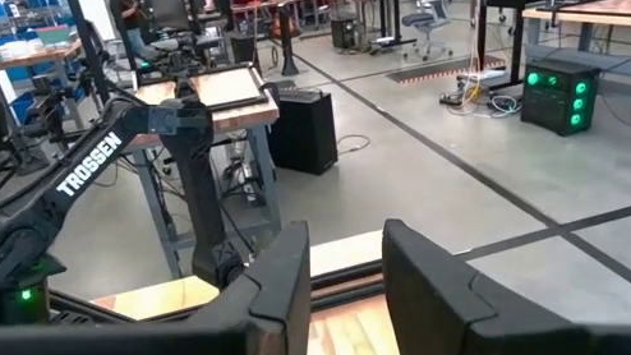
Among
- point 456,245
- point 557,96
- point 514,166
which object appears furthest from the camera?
point 557,96

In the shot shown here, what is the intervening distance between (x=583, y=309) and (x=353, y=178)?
162.5cm

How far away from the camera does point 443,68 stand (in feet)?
18.07

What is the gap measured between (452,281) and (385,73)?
5.62 m

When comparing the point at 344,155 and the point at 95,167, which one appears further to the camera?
the point at 344,155

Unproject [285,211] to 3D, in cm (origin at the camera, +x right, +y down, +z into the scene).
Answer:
(-20.0, 22.0, 271.0)

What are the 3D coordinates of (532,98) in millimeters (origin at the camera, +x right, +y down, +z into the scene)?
(1862, -679, 3612)

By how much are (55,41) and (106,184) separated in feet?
4.63

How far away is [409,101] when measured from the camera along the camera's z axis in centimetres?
450.4

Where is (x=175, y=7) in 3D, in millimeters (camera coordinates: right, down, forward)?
(-1118, -1363, 3226)

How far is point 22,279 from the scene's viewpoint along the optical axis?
1.406 feet

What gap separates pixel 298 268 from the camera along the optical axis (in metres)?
0.08

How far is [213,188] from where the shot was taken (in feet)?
2.04

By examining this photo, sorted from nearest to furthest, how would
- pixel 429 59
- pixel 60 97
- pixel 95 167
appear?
pixel 95 167 → pixel 60 97 → pixel 429 59

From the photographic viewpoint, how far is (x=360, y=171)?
310.8cm

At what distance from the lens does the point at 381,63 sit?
5.79 meters

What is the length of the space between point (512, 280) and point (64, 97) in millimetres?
2351

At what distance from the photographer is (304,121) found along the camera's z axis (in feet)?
9.62

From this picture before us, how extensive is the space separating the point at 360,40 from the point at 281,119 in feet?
12.11

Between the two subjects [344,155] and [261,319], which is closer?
[261,319]

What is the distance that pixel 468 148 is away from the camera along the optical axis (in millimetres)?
3281

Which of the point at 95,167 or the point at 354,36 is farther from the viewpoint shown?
the point at 354,36

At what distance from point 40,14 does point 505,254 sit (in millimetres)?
4359
